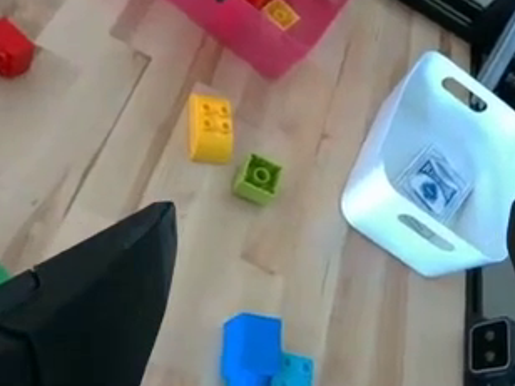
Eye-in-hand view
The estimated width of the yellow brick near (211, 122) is 3.7 centimetres.
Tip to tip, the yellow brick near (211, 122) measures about 5.6 centimetres.
